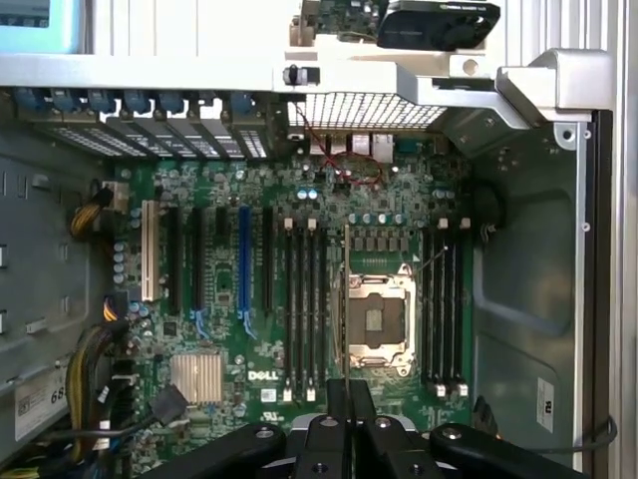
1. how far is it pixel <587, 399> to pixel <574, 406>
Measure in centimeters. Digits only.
0.8
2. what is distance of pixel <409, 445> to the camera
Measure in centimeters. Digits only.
9.7
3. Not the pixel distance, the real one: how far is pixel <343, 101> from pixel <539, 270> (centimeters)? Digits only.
17.1
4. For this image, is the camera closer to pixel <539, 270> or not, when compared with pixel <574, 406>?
No
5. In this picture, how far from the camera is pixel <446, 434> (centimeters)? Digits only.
9.9
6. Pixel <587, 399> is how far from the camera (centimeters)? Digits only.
21.1
